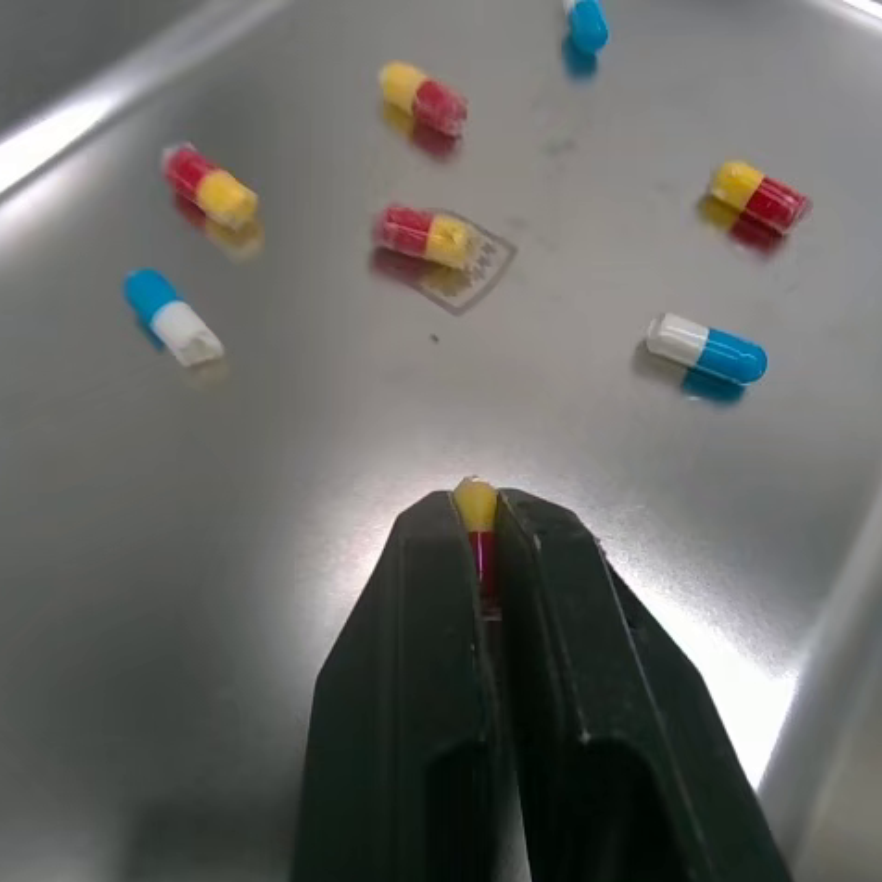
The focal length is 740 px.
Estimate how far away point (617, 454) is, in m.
0.119
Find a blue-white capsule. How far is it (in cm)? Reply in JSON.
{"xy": [151, 295], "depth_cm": 12.3}
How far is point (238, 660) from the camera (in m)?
0.101
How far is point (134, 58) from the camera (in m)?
0.155
